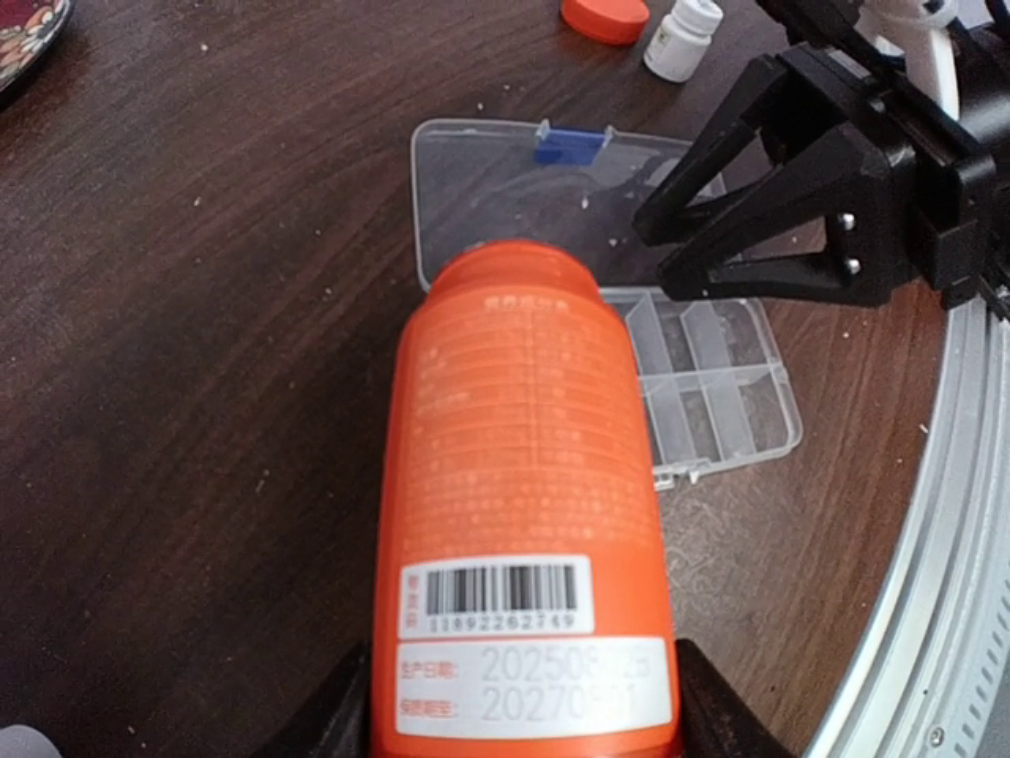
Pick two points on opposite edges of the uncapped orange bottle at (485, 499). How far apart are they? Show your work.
Real span ≈ 4.4 cm
Opposite edges: (382, 499), (657, 499)
Span in pixels = 657 - 382 = 275 px
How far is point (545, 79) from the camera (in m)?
0.236
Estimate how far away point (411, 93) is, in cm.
21.2
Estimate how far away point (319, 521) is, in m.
0.147
